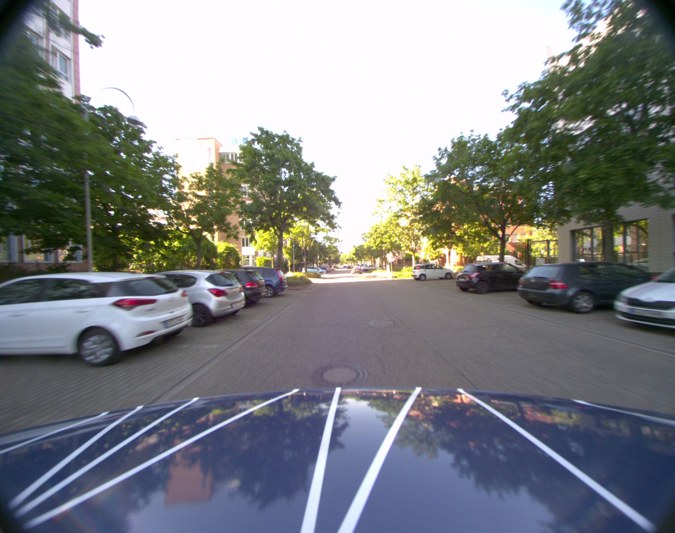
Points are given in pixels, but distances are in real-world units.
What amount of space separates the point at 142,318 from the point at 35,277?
13242 mm

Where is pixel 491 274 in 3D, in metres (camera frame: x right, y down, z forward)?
(7.34, 0.28, 11.36)

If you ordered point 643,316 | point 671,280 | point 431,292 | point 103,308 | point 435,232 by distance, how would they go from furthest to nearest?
point 435,232 > point 431,292 > point 671,280 > point 643,316 > point 103,308

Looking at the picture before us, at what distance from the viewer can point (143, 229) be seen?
1405 cm

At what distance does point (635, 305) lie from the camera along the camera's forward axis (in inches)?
199

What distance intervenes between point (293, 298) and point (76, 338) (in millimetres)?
9244

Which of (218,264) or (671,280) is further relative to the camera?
(218,264)

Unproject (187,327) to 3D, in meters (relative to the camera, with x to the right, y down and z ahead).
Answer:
(-3.26, 1.25, 5.10)

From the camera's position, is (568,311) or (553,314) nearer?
(568,311)

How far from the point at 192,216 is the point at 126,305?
13901 millimetres

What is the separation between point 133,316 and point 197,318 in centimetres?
227

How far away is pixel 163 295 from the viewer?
15.4 feet

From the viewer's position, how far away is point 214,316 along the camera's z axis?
6.13 meters

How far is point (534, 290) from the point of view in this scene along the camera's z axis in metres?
7.35

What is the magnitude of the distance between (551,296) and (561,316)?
949mm

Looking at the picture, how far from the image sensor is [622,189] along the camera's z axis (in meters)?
6.86

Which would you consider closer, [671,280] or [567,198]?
[671,280]

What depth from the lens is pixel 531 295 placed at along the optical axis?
742cm

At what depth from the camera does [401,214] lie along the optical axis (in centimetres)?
2420

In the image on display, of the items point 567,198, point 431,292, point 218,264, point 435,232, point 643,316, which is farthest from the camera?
point 218,264

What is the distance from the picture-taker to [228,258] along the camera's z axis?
40596 millimetres

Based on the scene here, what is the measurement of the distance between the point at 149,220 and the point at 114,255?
121 inches

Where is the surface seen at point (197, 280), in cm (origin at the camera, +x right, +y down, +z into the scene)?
(-376, 29, 628)
